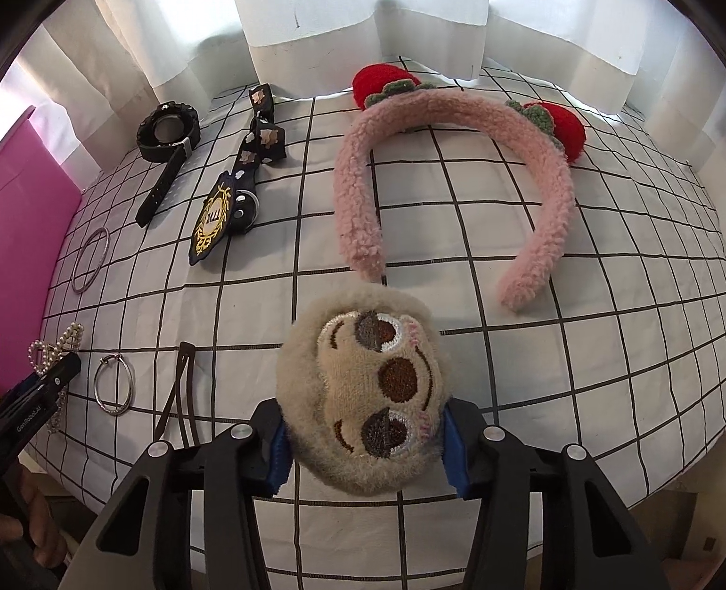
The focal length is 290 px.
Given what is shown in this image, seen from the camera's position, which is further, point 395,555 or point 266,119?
point 266,119

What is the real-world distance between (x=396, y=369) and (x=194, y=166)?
0.807ft

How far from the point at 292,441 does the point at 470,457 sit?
57mm

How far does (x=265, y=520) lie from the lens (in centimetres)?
10.4

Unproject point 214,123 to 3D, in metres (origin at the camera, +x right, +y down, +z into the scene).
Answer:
(-0.157, -0.183, 0.239)

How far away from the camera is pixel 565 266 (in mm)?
142

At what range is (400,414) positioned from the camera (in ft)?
0.284

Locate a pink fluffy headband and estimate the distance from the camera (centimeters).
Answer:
[555,197], 13.4 centimeters

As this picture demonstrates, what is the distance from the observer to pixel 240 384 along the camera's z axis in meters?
0.136

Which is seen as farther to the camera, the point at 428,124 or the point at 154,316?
the point at 428,124

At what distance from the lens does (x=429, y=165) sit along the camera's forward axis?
0.179 metres

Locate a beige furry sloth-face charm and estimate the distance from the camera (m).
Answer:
[366,394], 0.086 m

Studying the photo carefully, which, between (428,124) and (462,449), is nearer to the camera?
(462,449)

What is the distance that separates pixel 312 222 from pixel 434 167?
0.291 ft

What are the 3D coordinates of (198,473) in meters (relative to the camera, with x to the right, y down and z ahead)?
(-0.047, 0.049, 0.061)

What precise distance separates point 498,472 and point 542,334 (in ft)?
0.313

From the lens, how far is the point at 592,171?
16.8 cm

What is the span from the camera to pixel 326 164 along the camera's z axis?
0.617ft

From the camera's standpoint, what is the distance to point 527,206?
16.0 cm
